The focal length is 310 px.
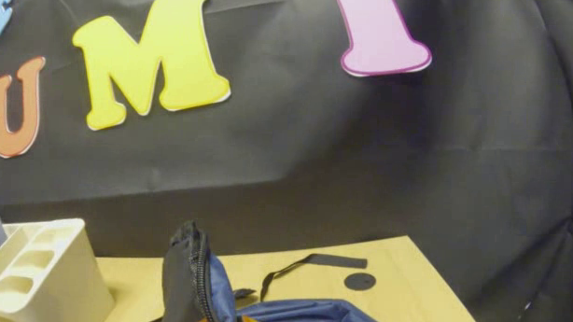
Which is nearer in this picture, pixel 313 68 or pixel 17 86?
pixel 313 68

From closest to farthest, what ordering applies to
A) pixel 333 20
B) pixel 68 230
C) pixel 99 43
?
pixel 68 230 → pixel 333 20 → pixel 99 43

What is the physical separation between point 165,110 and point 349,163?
1.223 feet

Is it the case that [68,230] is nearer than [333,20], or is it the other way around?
[68,230]

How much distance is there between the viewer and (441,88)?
503 mm

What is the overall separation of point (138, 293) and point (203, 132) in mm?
372

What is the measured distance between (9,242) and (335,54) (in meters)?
0.667

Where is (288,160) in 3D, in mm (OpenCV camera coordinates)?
(5, -3, 556)

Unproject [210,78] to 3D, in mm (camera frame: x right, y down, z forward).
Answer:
(-135, -181, 553)

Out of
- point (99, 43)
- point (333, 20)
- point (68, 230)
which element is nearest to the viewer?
point (68, 230)

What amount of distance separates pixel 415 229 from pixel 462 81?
0.350 metres

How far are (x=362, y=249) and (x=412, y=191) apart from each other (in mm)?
168

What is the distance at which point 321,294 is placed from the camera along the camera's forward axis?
0.455 meters

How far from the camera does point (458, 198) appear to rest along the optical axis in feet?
1.805

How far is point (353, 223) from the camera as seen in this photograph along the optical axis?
0.604 meters

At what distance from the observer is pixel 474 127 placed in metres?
0.509

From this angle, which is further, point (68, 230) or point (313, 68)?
point (313, 68)

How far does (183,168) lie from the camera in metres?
0.578

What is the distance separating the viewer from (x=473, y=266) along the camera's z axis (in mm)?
559

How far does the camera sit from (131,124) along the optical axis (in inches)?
23.13

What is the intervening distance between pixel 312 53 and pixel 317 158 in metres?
0.213

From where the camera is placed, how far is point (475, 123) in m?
0.506

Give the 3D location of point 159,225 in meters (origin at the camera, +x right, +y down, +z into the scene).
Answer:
(-0.271, 0.152, 0.603)
